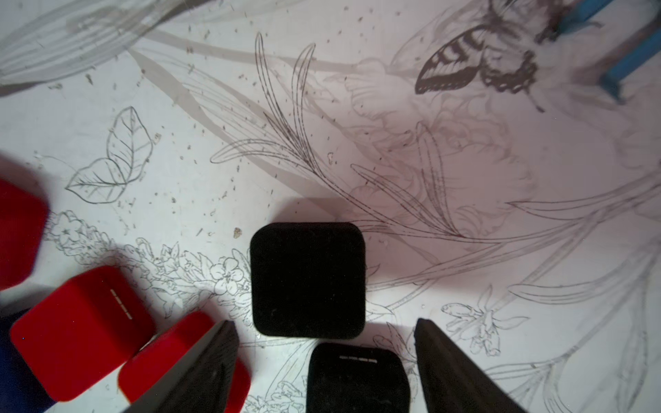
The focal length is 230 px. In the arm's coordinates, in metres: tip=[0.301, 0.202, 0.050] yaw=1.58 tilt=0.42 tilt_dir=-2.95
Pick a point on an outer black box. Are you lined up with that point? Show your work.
Outer black box: at (307, 279)
Where the gripper would land: (329, 306)
Offset right in the picture ~ -0.012 m
Offset up in the picture ~ 0.013 m
Picture right, in the arm's axes = (cos(yaw), sin(yaw)) = (cos(1.58), sin(1.58)) = (-0.009, 1.000)
Picture up, in the arm's axes = (-sin(yaw), cos(yaw)) = (-1.000, -0.009)
Move = offset right * picture right + offset up * picture up = -0.012 * (-0.009, 1.000) + 0.013 * (-1.000, -0.009) = (-0.013, -0.012) m
Goal = tip + move = (0.301, 0.202) + (-0.013, -0.012) = (0.288, 0.190) m
Distance to move = sqrt((-0.013)**2 + (-0.012)**2) = 0.018 m
Lined up (within 0.02 m)? 0.018 < 0.02, so yes
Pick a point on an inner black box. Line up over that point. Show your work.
Inner black box: at (357, 379)
Where the gripper would land: (329, 306)
Offset right in the picture ~ 0.015 m
Offset up in the picture ~ -0.037 m
Picture right, in the arm's axes = (cos(yaw), sin(yaw)) = (cos(1.58), sin(1.58)) = (-0.009, 1.000)
Picture up, in the arm's axes = (-sin(yaw), cos(yaw)) = (-1.000, -0.009)
Move = offset right * picture right + offset up * picture up = 0.015 * (-0.009, 1.000) + (-0.037) * (-1.000, -0.009) = (0.037, 0.015) m
Goal = tip + move = (0.301, 0.202) + (0.037, 0.015) = (0.338, 0.217) m
Distance to move = sqrt(0.037**2 + 0.015**2) = 0.040 m
Lined up before the move (within 0.02 m)? 0.040 >= 0.02, so no
